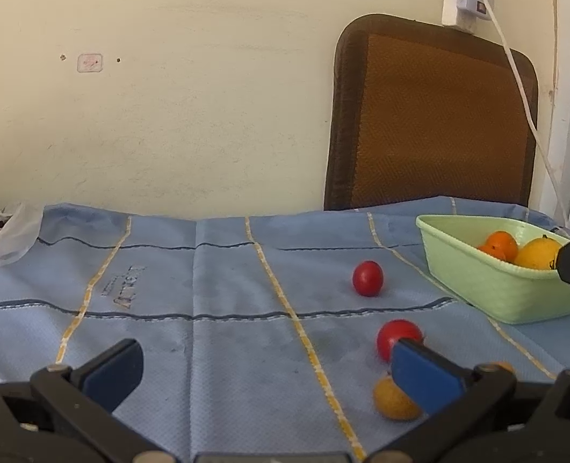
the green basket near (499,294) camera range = 11.2 in
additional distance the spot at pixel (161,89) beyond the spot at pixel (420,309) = 6.3 in
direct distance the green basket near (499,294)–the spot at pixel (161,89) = 17.3 in
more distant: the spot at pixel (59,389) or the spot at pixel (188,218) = the spot at pixel (188,218)
